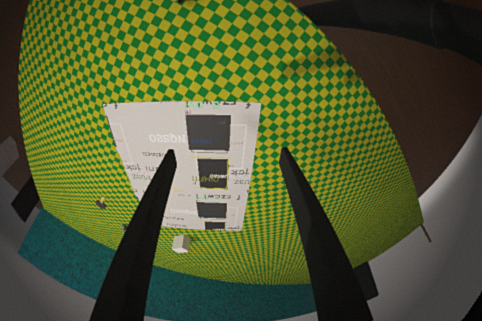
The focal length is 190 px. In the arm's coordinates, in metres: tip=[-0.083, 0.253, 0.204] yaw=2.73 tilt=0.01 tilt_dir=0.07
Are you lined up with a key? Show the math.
Key: at (101, 203)
Where the gripper would land: (227, 98)
Gap right in the picture ≈ -0.291 m
Gap up in the picture ≈ -0.226 m
Picture right, in the arm's axes = (cos(yaw), sin(yaw)) = (cos(2.73), sin(2.73)) = (-0.916, 0.400)
Picture up, in the arm's axes = (-sin(yaw), cos(yaw)) = (-0.400, -0.916)
Move = gap right · picture right + gap up · picture up = -0.291 · (-0.916, 0.400) + (-0.226) · (-0.400, -0.916) = (0.357, 0.091) m
Goal = tip + move = (-0.083, 0.253) + (0.357, 0.091) = (0.274, 0.344) m
Distance to move = √(0.357² + 0.091²) = 0.368 m
Lined up (within 0.02 m)? 0.368 ≥ 0.02, so no
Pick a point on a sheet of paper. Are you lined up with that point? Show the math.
Sheet of paper: at (201, 154)
Where the gripper would land: (227, 98)
Gap right in the picture ≈ -0.038 m
Gap up in the picture ≈ -0.081 m
Picture right, in the arm's axes = (cos(yaw), sin(yaw)) = (cos(2.73), sin(2.73)) = (-0.916, 0.400)
Picture up, in the arm's axes = (-sin(yaw), cos(yaw)) = (-0.400, -0.916)
Move = gap right · picture right + gap up · picture up = -0.038 · (-0.916, 0.400) + (-0.081) · (-0.400, -0.916) = (0.067, 0.059) m
Goal = tip + move = (-0.083, 0.253) + (0.067, 0.059) = (-0.016, 0.312) m
Distance to move = √(0.067² + 0.059²) = 0.089 m
Lined up (within 0.02 m)? 0.089 ≥ 0.02, so no
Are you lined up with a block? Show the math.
Block: at (181, 243)
Where the gripper would land: (227, 98)
Gap right in the picture ≈ -0.113 m
Gap up in the picture ≈ -0.332 m
Picture right, in the arm's axes = (cos(yaw), sin(yaw)) = (cos(2.73), sin(2.73)) = (-0.916, 0.400)
Picture up, in the arm's axes = (-sin(yaw), cos(yaw)) = (-0.400, -0.916)
Move = gap right · picture right + gap up · picture up = -0.113 · (-0.916, 0.400) + (-0.332) · (-0.400, -0.916) = (0.236, 0.259) m
Goal = tip + move = (-0.083, 0.253) + (0.236, 0.259) = (0.153, 0.512) m
Distance to move = √(0.236² + 0.259²) = 0.350 m
Lined up (within 0.02 m)? 0.350 ≥ 0.02, so no
